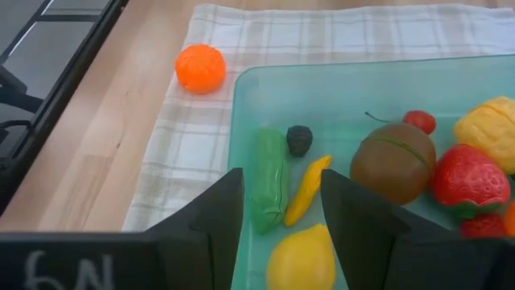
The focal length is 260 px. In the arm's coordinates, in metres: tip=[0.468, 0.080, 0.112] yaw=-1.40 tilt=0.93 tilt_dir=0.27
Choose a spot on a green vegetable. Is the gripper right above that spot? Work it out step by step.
Green vegetable: at (269, 197)
Spot straight below the gripper: (286, 234)
Error right in the picture ≈ -0.012 m
Error up in the picture ≈ 0.025 m
Picture right, in the arm's axes = (cos(yaw), sin(yaw)) = (cos(-1.40), sin(-1.40)) = (0.170, -0.985)
Picture up, in the arm's axes = (-sin(yaw), cos(yaw)) = (0.985, 0.170)
Move = error right × picture right + error up × picture up = -0.012 × (0.170, -0.985) + 0.025 × (0.985, 0.170) = (0.023, 0.016) m
New position = tip + move = (0.468, 0.080) + (0.023, 0.016) = (0.491, 0.096) m
Length of the move = √(0.023² + 0.016²) = 0.028 m
Lined up (within 0.02 m)? 0.028 ≥ 0.02, so no
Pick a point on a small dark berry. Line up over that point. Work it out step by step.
Small dark berry: at (299, 136)
Spot straight below the gripper: (286, 234)
Error right in the picture ≈ 0.015 m
Error up in the picture ≈ 0.081 m
Picture right, in the arm's axes = (cos(yaw), sin(yaw)) = (cos(-1.40), sin(-1.40)) = (0.170, -0.985)
Picture up, in the arm's axes = (-sin(yaw), cos(yaw)) = (0.985, 0.170)
Move = error right × picture right + error up × picture up = 0.015 × (0.170, -0.985) + 0.081 × (0.985, 0.170) = (0.082, -0.001) m
New position = tip + move = (0.468, 0.080) + (0.082, -0.001) = (0.550, 0.079) m
Length of the move = √(0.082² + (-0.001)²) = 0.082 m
Lined up before the move (within 0.02 m)? 0.082 ≥ 0.02, so no
